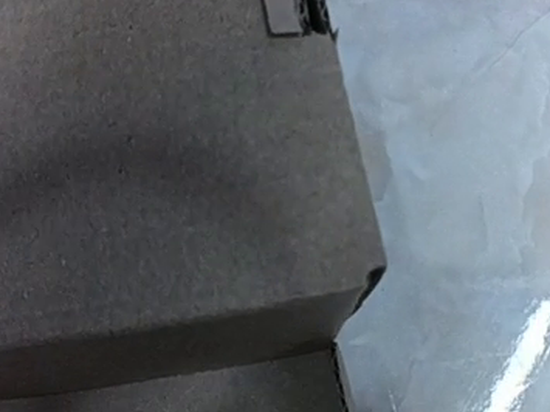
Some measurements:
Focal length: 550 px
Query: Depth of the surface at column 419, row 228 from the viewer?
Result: 13.1cm.
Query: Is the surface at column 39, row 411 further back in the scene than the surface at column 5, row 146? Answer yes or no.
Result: Yes.
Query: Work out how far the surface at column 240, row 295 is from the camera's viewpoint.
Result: 6.6cm.
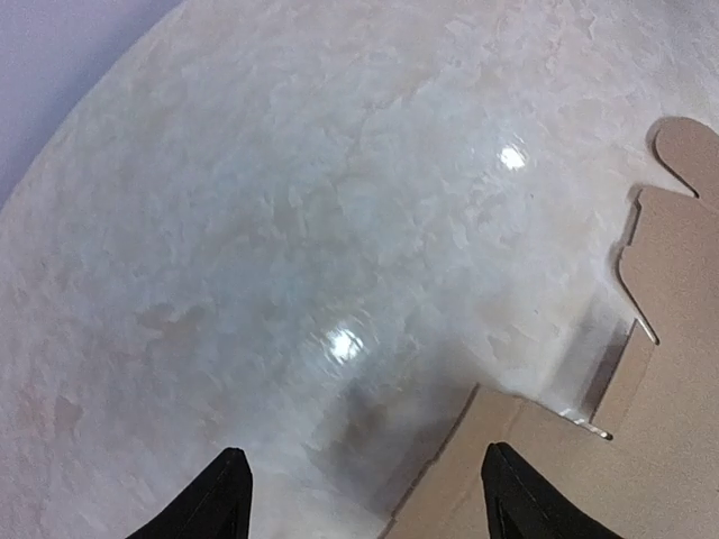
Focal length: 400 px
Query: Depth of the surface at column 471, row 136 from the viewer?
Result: 21.4cm.
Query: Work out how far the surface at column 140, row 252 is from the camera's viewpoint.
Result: 22.6cm.
